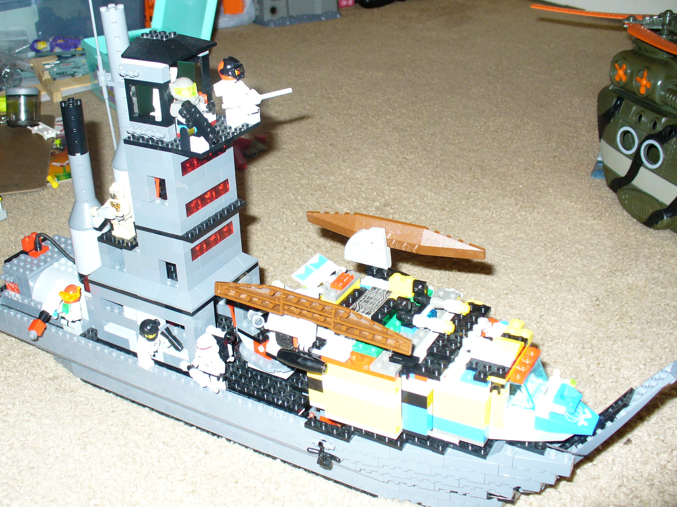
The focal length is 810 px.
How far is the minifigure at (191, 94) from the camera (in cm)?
49.2
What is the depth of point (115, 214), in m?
0.549
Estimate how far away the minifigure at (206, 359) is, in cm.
52.8
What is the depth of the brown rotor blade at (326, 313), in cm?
45.0
